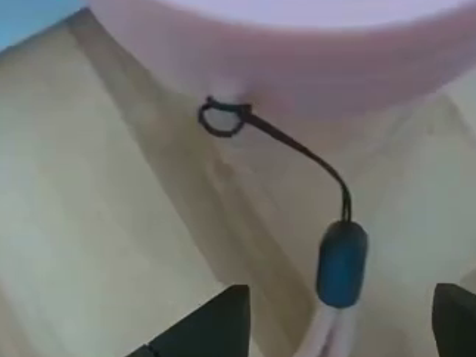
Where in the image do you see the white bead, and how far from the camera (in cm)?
Not found

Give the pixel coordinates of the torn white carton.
Not in view

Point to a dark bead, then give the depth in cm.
(339, 264), 13.3 cm

